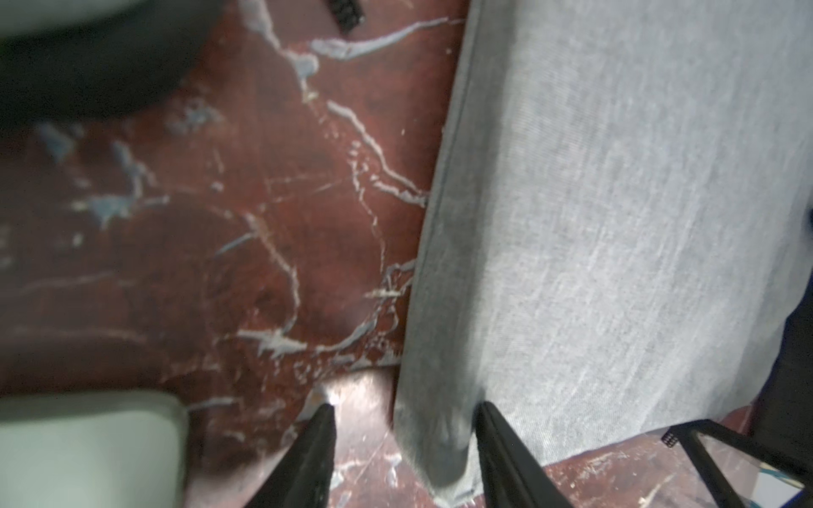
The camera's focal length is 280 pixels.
Input: How much should the claw move across and up or down to aim at the grey cloth located at (616,255) (cm)?
Output: 6.9 cm to the right, then 4.6 cm up
Input: The grey cloth located at (616,255): how far in front of the fingers, along the direction the hand points (cm)?
Output: 2.0 cm
